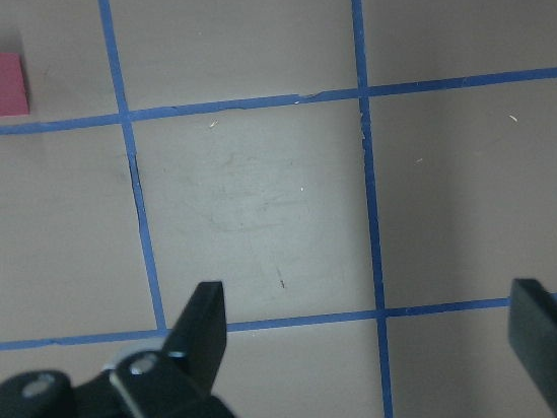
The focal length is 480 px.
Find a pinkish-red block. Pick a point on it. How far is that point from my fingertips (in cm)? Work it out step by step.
Where the fingertips would meet: pixel (367, 288), depth: about 15.9 cm
Pinkish-red block: pixel (12, 83), depth: about 45.7 cm
Forward = object depth - fingertip depth = 45.7 - 15.9 = 29.8 cm
Right of the fingertips: about -32.1 cm
Down from the fingertips: about -12.5 cm
Straight-line distance = sqrt(forward^2 + right^2 + down^2) = sqrt(29.8^2 + (-32.1)^2 + (-12.5)^2) = 45.5 cm
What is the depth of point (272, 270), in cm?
50.9
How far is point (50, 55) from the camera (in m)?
0.465
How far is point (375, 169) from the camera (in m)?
0.487
